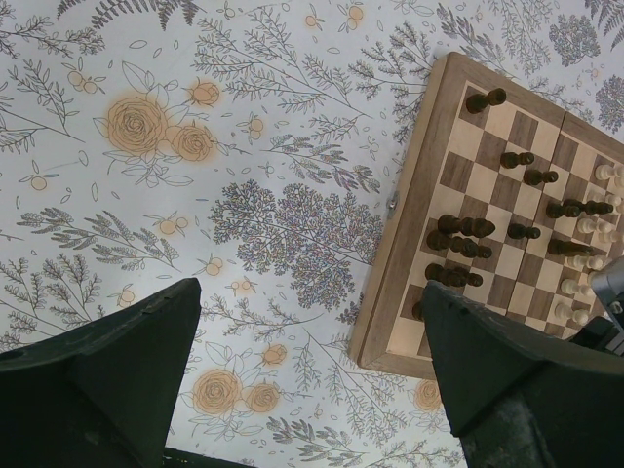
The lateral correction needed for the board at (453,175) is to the right.
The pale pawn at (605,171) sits 40 cm from the gripper's fingertips.
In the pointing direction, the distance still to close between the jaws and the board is 18 cm.
